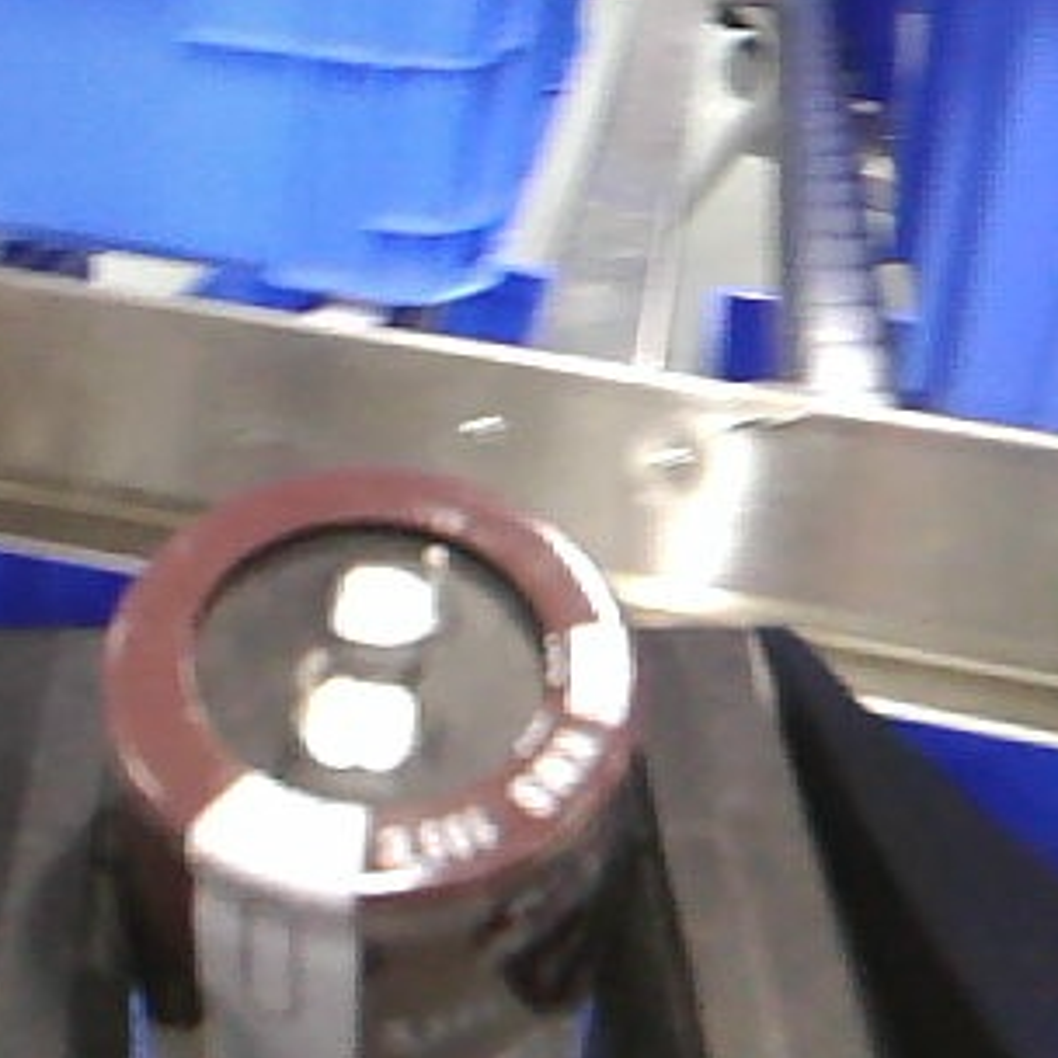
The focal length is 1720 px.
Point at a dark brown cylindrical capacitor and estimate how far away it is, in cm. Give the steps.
Pixel: (370, 673)
Opposite edges: (127, 823), (621, 823)
Size in pixels = 621 - 127 = 494 px
Physical size ≈ 2.5 cm
Distance from the camera = focal length * physical size / size in pixels = 1720 * 2.5 / 494 = 8.7 cm
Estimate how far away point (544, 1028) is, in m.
0.098
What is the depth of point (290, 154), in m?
0.563
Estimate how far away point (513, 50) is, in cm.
56.1
